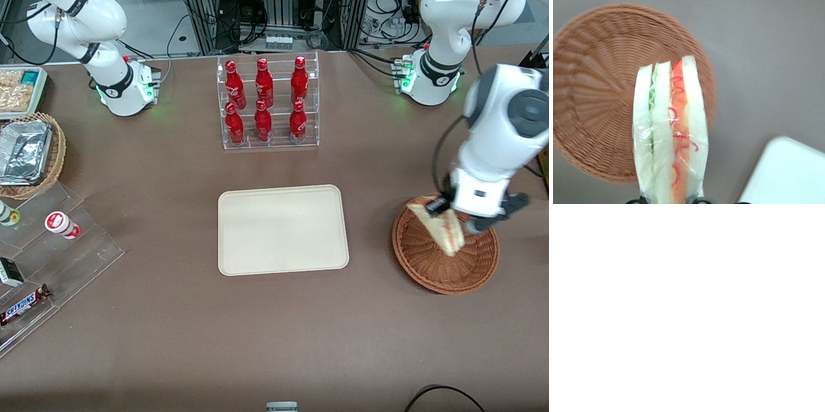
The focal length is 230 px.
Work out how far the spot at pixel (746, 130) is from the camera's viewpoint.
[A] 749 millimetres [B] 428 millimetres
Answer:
[B]
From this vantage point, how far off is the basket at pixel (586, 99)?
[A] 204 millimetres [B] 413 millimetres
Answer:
[B]
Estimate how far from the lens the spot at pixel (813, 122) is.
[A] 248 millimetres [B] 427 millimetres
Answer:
[B]
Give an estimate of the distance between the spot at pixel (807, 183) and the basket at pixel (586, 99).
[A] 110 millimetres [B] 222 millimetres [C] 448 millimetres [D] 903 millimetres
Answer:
[C]
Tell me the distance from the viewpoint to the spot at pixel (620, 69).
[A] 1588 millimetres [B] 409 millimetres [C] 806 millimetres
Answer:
[B]
